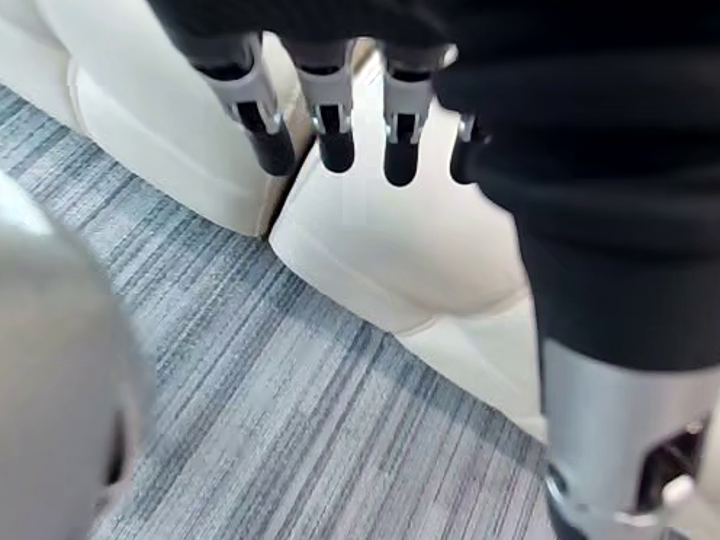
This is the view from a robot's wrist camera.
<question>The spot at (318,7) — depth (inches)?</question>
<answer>2.4</answer>
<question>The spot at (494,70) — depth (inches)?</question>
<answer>1.8</answer>
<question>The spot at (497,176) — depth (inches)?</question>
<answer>2.2</answer>
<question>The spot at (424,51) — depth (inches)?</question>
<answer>4.4</answer>
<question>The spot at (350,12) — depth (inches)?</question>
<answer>2.4</answer>
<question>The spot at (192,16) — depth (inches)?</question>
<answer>2.9</answer>
